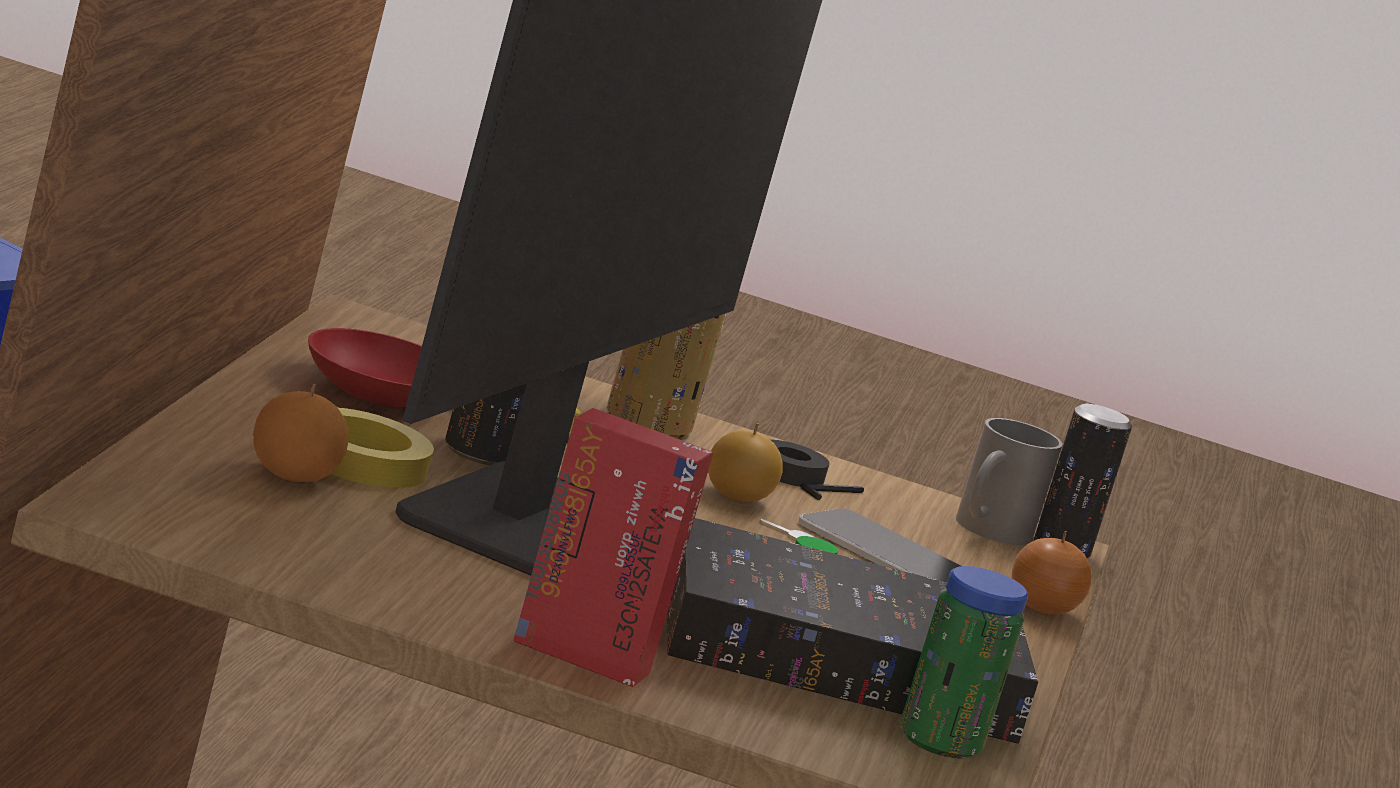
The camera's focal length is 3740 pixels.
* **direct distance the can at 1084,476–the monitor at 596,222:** 2 feet
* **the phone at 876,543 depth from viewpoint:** 10 feet
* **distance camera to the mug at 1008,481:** 11 feet
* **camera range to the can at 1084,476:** 11 feet
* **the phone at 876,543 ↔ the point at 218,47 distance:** 2 feet
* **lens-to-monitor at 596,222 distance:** 9 feet
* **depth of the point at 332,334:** 11 feet
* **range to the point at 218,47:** 10 feet
